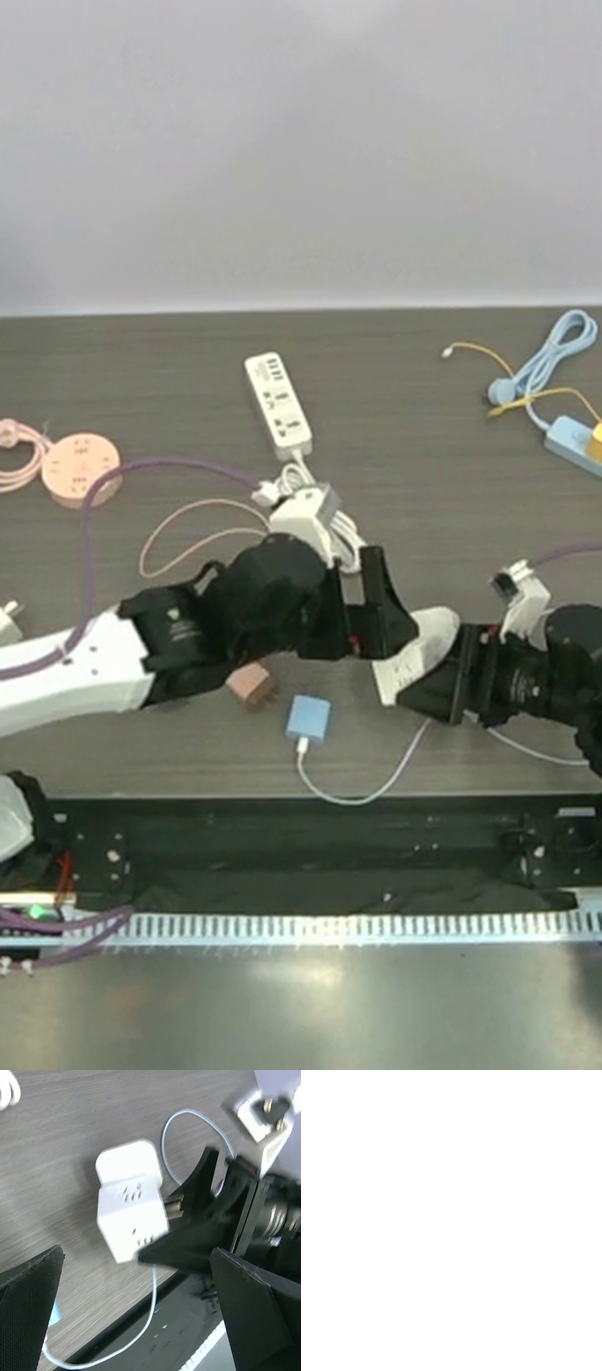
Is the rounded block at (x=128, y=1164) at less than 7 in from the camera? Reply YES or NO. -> NO
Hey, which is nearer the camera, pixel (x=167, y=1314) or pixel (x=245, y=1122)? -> pixel (x=245, y=1122)
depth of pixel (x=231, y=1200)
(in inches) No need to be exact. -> 7
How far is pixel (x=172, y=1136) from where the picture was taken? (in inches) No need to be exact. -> 15
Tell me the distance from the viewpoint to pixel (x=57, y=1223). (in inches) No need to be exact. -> 10
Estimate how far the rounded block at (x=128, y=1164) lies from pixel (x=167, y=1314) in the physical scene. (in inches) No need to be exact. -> 8
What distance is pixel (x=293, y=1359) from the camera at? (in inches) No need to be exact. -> 3
